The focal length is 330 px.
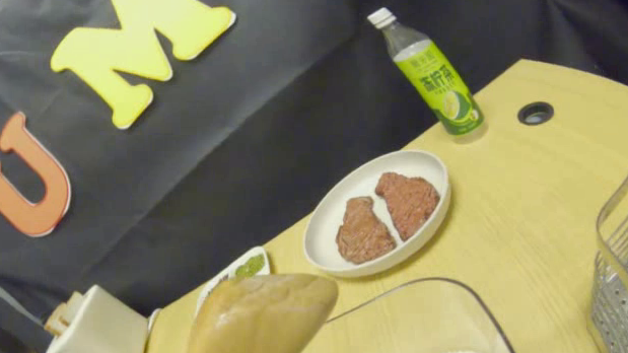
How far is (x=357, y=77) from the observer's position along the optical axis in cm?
58.2

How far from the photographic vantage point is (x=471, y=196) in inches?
13.27

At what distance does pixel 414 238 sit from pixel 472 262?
0.214 ft

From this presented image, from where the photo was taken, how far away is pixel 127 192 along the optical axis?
1.942ft

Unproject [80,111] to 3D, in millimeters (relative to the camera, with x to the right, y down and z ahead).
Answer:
(-459, -178, 539)

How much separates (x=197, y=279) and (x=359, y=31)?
67.5cm

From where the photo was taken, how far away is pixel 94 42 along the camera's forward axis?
0.507m

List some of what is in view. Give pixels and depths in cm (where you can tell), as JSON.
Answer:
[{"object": "clear container", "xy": [477, 336]}, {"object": "plate", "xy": [375, 213], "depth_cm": 41.1}, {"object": "spoon", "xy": [246, 347], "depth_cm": 6.5}, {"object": "bottle", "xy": [428, 74], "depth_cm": 36.8}]

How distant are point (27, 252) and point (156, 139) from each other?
19.95 inches

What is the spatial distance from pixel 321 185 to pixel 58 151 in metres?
0.565

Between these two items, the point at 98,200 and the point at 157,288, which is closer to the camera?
the point at 98,200

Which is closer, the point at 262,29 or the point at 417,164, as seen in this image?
the point at 417,164

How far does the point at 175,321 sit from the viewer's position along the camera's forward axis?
1.612 feet

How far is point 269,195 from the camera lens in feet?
2.066

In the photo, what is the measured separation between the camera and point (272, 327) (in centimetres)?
6.8

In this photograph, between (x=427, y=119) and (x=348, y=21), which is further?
(x=427, y=119)

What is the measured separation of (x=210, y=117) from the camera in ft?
1.902

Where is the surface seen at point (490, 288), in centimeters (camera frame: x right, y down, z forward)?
(15.3, 9.0, 22.7)
